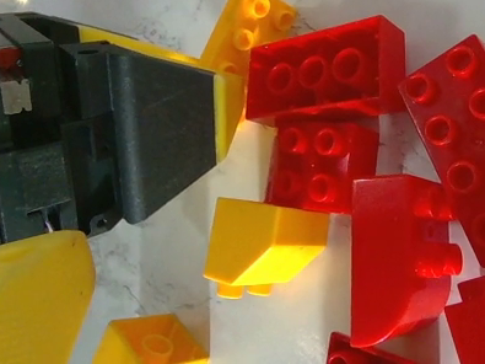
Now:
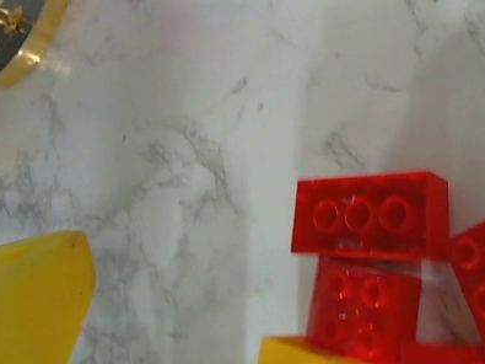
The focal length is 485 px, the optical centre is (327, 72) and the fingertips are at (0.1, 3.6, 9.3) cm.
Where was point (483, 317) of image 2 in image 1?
[435, 145]
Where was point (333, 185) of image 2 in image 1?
[286, 47]
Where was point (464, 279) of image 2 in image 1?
[416, 114]
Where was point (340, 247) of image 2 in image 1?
[294, 106]
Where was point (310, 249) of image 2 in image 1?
[265, 112]
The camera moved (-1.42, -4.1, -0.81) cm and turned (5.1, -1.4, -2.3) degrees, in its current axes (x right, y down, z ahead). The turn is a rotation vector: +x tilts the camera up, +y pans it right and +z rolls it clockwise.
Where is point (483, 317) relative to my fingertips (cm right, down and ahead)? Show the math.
Same point in image 1: (435, 145)
Lens distortion: small
Corrected for the turn = (435, 145) rotated by (-5.1, 1.4, 2.3) degrees = (446, 195)
Disparity in y = 195 − 317 = -122 px
Pixels from centre = 195 − 72 = 123 px
Depth = (focal length × move down − pixels from centre × move ahead) ÷ disparity = (485 × (-4.1) − 123 × (-0.81)) ÷ (-122) = (-1988.5 − (-99.63)) ÷ (-122) = -1888.87 ÷ (-122) = 15.5 cm
Right of the camera = (x − centre x) × depth ÷ focal length = (483 − 327) × 15.5 ÷ 485 = 5.0 cm
Down from the camera = (y − centre y) × depth ÷ focal length = (317 − 72) × 15.5 ÷ 485 = 7.8 cm
Offset = (right, down, depth) − fingertips = (5.0, 7.8, 15.5) − (0.1, 3.6, 9.3) = (4.9, 4.2, 6.2) cm
Between the fingers? no
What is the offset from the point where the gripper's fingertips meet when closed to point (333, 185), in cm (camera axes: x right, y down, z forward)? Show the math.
Same point in image 1: (286, 47)
Lens distortion: small
Corrected for the turn = (286, 47) rotated by (-5.1, 1.4, 2.3) degrees = (298, 89)
Disparity in y = 89 − 185 = -96 px
Pixels from centre = 89 − 72 = 17 px
Depth = (focal length × move down − pixels from centre × move ahead) ÷ disparity = (485 × (-4.1) − 17 × (-0.81)) ÷ (-96) = (-1988.5 − (-13.77)) ÷ (-96) = -1974.73 ÷ (-96) = 20.6 cm
Right of the camera = (x − centre x) × depth ÷ focal length = (333 − 327) × 20.6 ÷ 485 = 0.3 cm
Down from the camera = (y − centre y) × depth ÷ focal length = (185 − 72) × 20.6 ÷ 485 = 4.8 cm
Offset = (right, down, depth) − fingertips = (0.3, 4.8, 20.6) − (0.1, 3.6, 9.3) = (0.2, 1.2, 11.3) cm
Between the fingers? no
